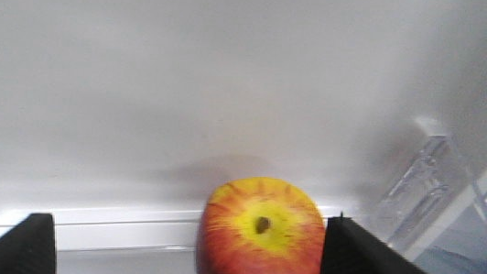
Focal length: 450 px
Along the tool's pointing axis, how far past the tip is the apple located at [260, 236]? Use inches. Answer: Approx. 3.4 inches
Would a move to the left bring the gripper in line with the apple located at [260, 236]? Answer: No
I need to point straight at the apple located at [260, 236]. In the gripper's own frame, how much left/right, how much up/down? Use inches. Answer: Right by 1.3 inches; down by 2.1 inches
